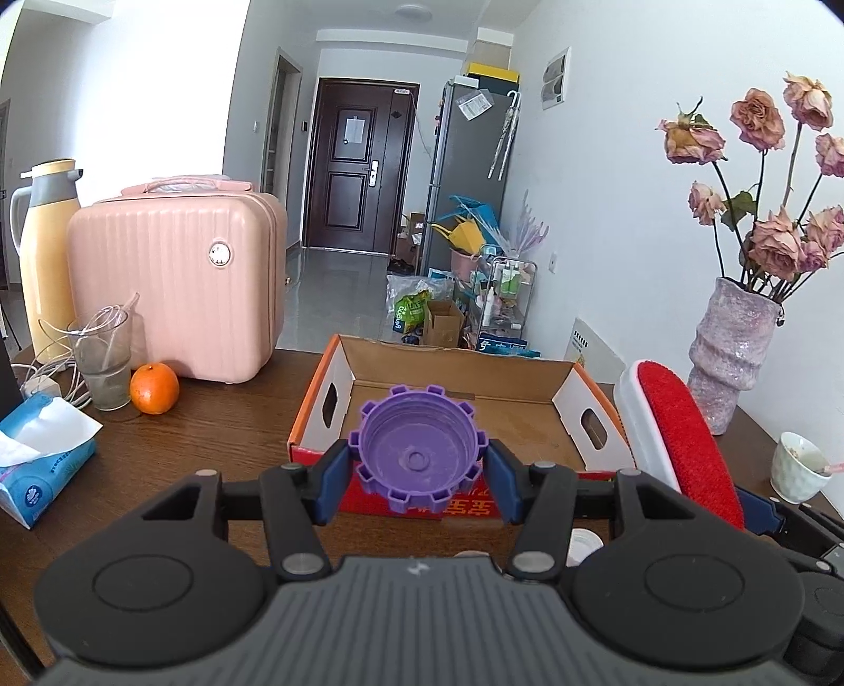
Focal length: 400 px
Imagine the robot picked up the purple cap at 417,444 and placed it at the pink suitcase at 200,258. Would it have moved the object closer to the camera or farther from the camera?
Farther.

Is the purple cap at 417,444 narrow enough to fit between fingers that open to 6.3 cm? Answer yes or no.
Yes.

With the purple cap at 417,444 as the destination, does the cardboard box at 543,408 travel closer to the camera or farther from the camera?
Closer.

